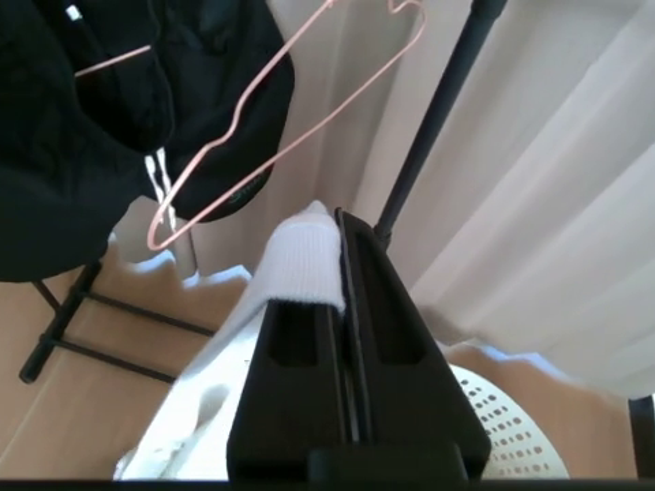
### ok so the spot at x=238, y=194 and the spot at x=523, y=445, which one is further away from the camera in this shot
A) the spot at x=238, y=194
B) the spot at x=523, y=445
B)

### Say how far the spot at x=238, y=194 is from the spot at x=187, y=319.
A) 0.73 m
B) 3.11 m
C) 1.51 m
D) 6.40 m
A)

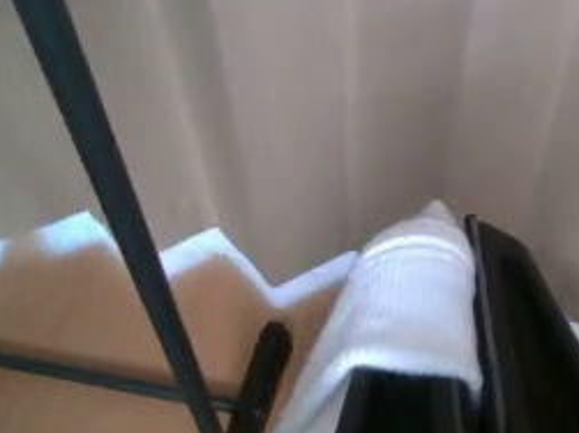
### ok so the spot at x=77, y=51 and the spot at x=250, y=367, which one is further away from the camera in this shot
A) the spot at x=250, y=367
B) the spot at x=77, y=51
A)

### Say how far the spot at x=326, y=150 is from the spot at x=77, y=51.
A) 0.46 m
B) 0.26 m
A)

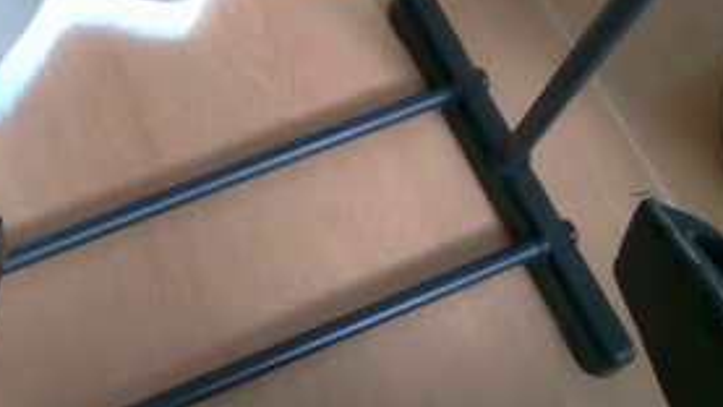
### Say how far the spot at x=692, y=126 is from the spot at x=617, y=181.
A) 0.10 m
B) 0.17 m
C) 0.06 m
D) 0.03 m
A)

